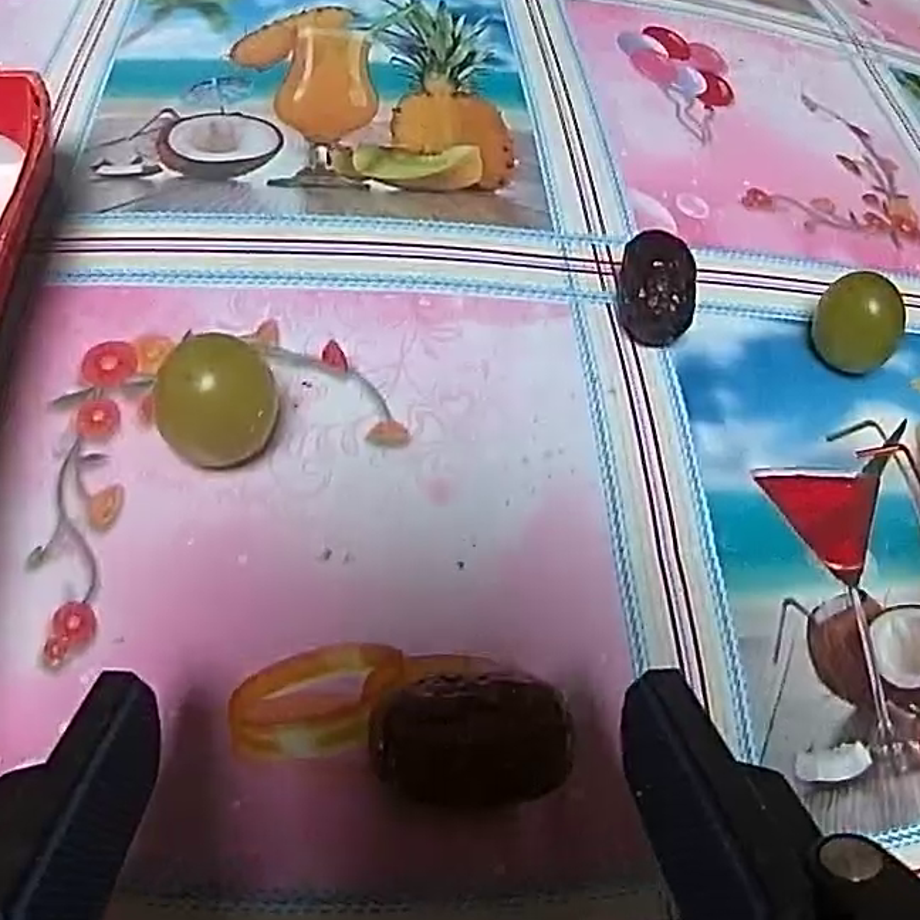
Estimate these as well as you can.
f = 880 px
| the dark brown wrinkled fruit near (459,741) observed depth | 5 inches |
